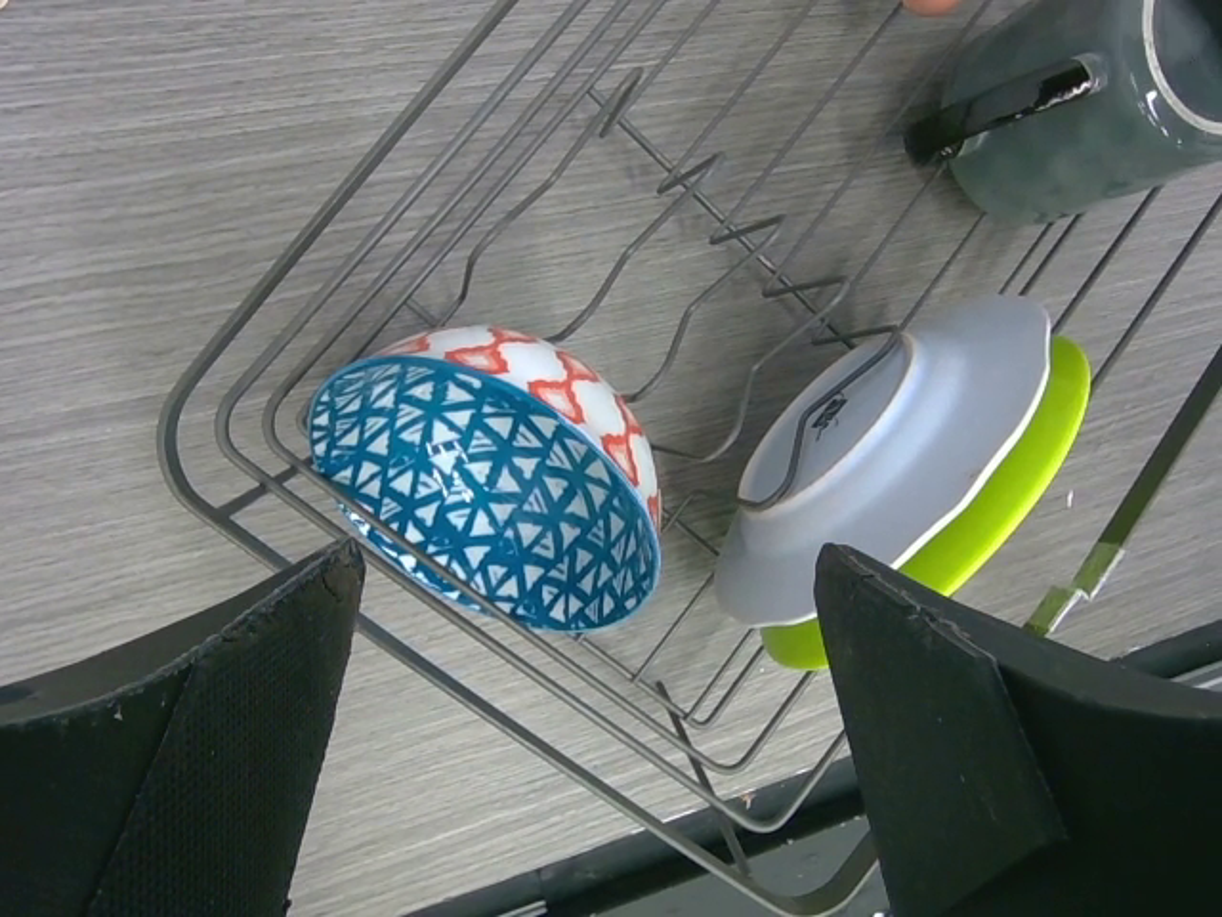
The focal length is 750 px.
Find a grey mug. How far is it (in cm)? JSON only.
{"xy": [1079, 104], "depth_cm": 26.4}
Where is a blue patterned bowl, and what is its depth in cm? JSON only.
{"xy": [472, 469], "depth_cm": 27.9}
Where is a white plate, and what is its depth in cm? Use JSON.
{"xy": [898, 457], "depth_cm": 22.0}
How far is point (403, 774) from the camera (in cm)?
31.0
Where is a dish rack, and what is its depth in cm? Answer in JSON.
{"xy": [804, 277], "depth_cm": 34.1}
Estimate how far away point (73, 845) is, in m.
0.07
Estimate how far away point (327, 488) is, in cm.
24.3
